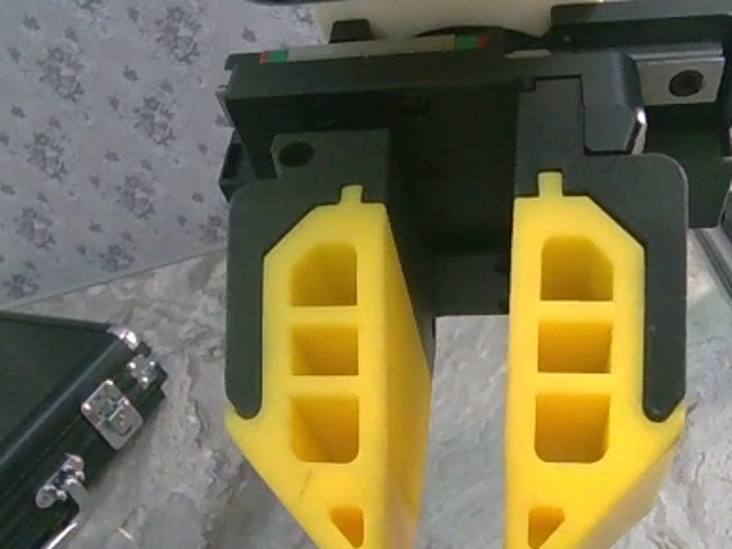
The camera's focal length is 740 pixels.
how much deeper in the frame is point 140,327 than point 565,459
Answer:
~51.9 cm
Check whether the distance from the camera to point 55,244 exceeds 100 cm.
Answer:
Nope
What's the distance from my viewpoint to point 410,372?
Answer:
~13.0 cm
